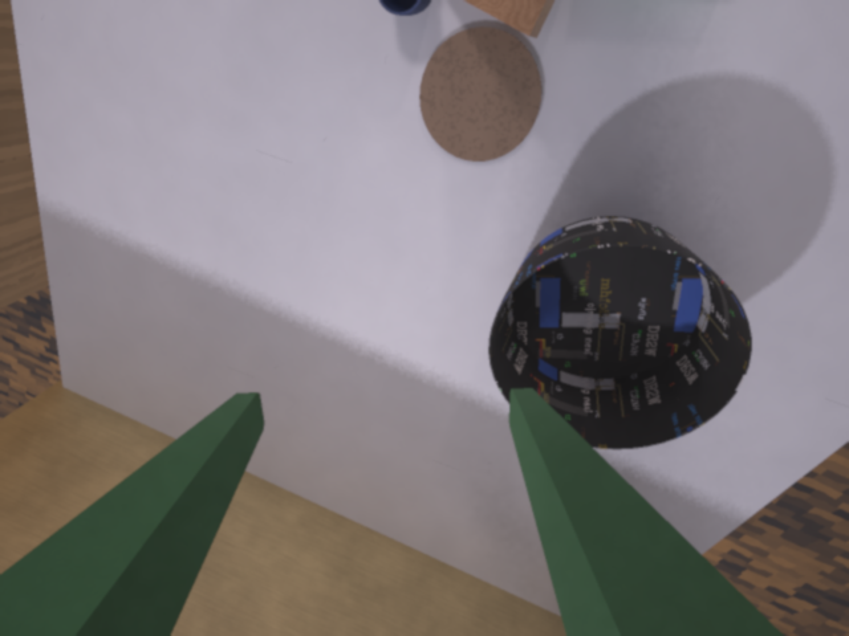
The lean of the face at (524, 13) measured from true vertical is 40°.
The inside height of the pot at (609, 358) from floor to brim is 8.2 cm.
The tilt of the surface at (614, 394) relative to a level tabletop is 83°.
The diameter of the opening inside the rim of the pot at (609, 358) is 17.3 cm.
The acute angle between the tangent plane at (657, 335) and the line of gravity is 90°.
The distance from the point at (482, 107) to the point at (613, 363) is 25.1 cm.
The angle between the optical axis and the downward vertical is 33°.
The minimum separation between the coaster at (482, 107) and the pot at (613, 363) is 7.4 cm.
